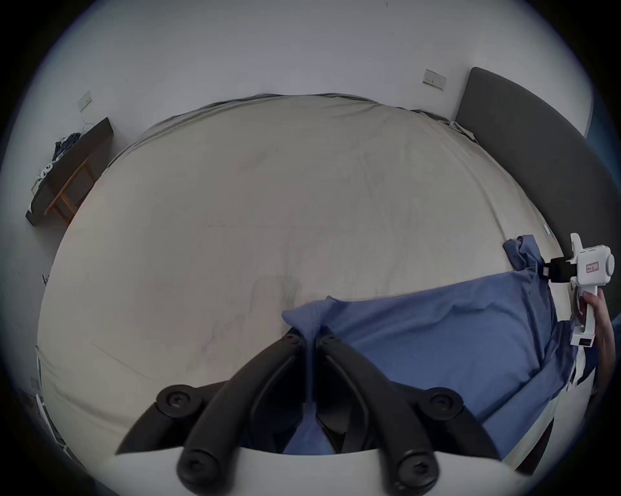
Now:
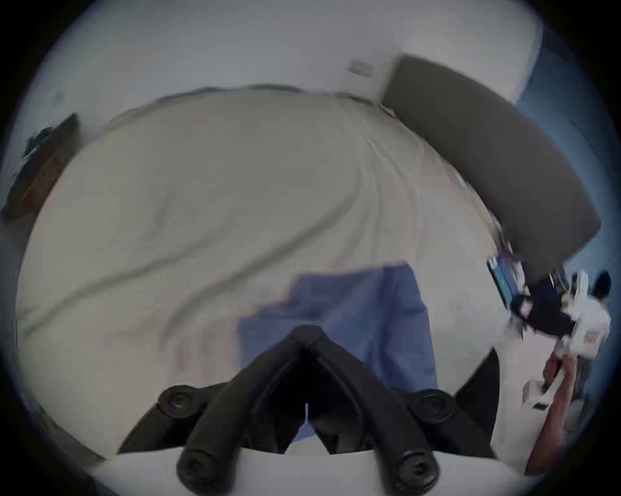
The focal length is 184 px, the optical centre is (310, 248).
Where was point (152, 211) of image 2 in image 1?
[238, 331]
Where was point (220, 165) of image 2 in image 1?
[347, 234]
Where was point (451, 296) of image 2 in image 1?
out of view
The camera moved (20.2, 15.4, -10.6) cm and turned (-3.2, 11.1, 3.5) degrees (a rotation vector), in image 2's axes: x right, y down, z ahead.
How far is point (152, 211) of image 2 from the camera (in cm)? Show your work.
In image 1: (238, 331)
Lens distortion: too large to triangulate
Depth ≈ 26.3 cm
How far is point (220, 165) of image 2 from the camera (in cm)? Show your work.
In image 1: (347, 234)
Lens distortion: too large to triangulate
Depth ≈ 35.5 cm
